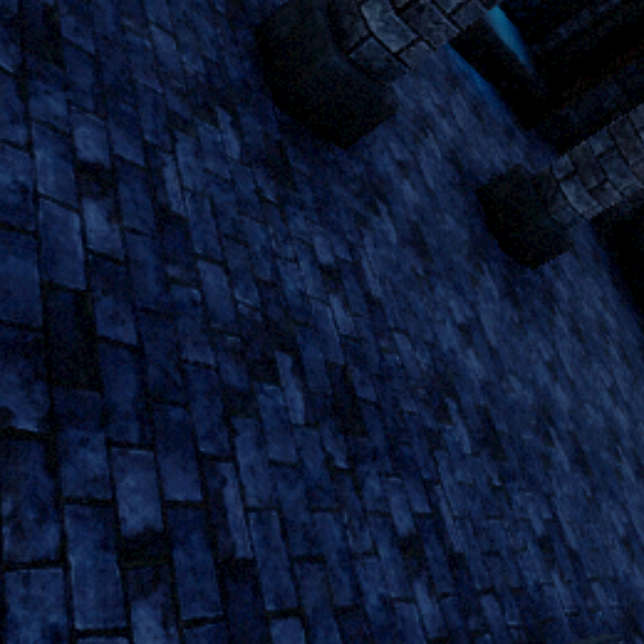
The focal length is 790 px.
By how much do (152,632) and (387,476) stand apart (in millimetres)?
1596

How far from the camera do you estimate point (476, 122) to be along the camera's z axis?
8940mm

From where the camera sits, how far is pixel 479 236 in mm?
6822

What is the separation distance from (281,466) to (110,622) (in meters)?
1.02

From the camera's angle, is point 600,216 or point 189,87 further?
point 600,216

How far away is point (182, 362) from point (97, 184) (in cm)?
79

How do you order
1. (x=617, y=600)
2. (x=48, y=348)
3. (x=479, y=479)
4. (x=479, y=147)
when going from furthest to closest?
1. (x=479, y=147)
2. (x=617, y=600)
3. (x=479, y=479)
4. (x=48, y=348)

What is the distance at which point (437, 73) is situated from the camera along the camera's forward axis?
8.62m

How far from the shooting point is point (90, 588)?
2359 mm

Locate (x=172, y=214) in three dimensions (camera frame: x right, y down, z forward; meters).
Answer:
(-0.63, -0.48, 3.50)

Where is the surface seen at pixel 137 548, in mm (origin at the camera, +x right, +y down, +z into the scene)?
(-543, 678, 2540)

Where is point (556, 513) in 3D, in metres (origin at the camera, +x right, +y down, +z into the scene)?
(1.55, 1.24, 5.14)

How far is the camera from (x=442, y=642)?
350cm

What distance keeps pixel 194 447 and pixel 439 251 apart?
11.0 ft

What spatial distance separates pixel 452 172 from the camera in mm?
7146

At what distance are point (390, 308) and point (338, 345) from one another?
0.78m

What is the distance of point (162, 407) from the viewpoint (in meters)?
2.90

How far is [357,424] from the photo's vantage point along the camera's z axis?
3828 millimetres

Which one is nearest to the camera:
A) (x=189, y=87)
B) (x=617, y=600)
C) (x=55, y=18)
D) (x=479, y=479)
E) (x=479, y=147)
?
(x=55, y=18)

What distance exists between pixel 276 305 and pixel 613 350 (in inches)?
236

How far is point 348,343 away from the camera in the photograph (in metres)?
4.13

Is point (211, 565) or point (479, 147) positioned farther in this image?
point (479, 147)

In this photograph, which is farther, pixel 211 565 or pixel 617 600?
pixel 617 600
